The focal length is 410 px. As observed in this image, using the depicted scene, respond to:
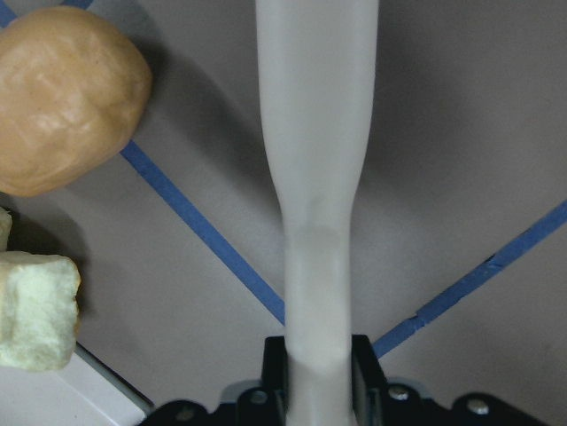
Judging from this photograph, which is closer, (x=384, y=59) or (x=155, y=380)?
(x=384, y=59)

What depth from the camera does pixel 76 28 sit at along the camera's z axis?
0.150 m

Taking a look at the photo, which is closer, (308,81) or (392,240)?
(308,81)

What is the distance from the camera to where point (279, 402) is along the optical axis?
112 mm

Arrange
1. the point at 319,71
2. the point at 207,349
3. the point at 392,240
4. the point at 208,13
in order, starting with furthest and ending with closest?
the point at 207,349 → the point at 392,240 → the point at 208,13 → the point at 319,71

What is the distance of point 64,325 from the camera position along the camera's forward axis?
218 millimetres

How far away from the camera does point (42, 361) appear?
0.699 ft

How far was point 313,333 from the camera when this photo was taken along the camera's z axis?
0.144 m

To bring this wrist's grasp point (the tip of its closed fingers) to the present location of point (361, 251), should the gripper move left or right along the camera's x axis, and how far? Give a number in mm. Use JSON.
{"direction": "right", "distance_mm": 29}

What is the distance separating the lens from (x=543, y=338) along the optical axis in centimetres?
22.7

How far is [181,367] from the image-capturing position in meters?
0.244

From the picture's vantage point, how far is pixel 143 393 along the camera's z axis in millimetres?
250

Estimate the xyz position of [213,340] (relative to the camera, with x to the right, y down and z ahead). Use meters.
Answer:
(-0.042, 0.074, 0.239)

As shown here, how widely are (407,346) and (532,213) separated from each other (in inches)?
3.82

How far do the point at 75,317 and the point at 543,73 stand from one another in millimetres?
269

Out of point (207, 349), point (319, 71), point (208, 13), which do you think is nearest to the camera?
point (319, 71)

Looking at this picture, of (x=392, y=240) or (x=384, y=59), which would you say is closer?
(x=384, y=59)

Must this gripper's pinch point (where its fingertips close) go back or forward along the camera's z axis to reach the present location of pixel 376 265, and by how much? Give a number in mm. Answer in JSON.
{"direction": "forward", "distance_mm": 62}

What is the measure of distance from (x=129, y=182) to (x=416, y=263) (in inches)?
6.24

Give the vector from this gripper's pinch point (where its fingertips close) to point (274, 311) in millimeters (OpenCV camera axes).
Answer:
(-18, -2, 72)

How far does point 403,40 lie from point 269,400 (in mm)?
167

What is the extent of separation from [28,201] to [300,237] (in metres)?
0.164

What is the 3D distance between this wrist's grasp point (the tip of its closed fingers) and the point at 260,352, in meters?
0.086

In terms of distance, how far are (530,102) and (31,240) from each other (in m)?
0.270

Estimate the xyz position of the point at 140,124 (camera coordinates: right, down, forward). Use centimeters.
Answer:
(-7.4, -4.5, 21.0)

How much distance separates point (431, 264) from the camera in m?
0.220

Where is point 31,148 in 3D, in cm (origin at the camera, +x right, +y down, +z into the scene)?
(-9.8, -2.5, 15.9)
